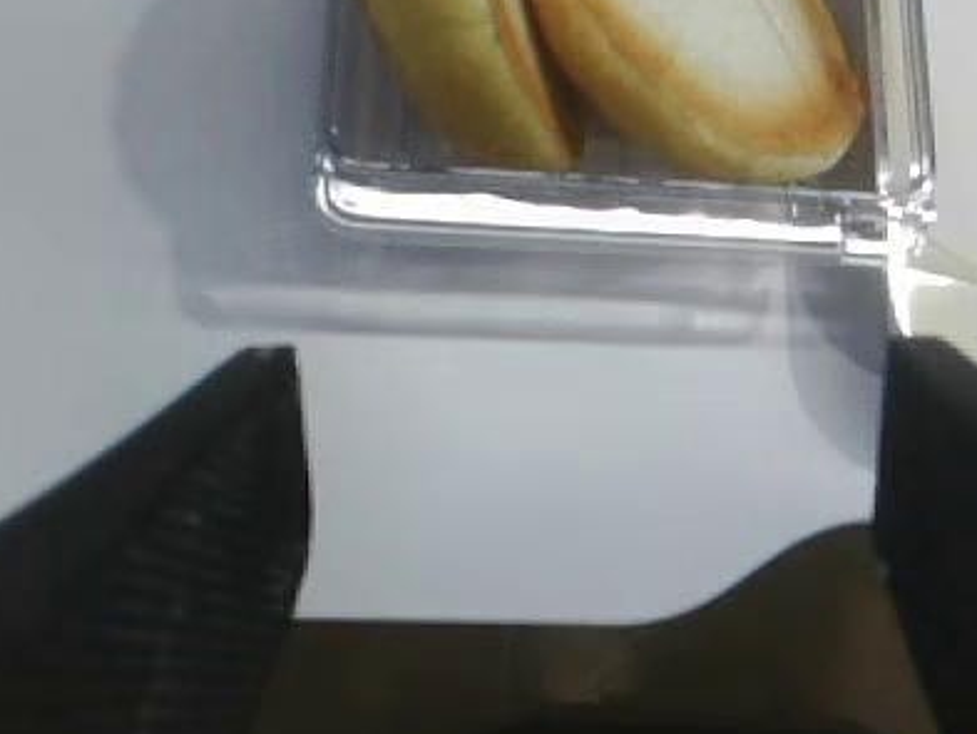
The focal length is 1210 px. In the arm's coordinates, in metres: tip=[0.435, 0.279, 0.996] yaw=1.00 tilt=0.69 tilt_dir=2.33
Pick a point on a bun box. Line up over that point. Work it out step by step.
Bun box: pixel (627, 167)
Spot straight below the gripper: (443, 527)
Error right in the picture ≈ 0.033 m
Error up in the picture ≈ 0.072 m
Picture right, in the arm's axes = (cos(yaw), sin(yaw)) = (cos(1.00), sin(1.00)) = (0.540, 0.841)
Picture up, in the arm's axes = (-sin(yaw), cos(yaw)) = (-0.841, 0.540)
Move = error right × picture right + error up × picture up = 0.033 × (0.540, 0.841) + 0.072 × (-0.841, 0.540) = (-0.043, 0.067) m
New position = tip + move = (0.435, 0.279) + (-0.043, 0.067) = (0.392, 0.346) m
Distance to move = √((-0.043)² + 0.067²) = 0.080 m
Lined up already (within 0.02 m)? 0.080 ≥ 0.02, so no
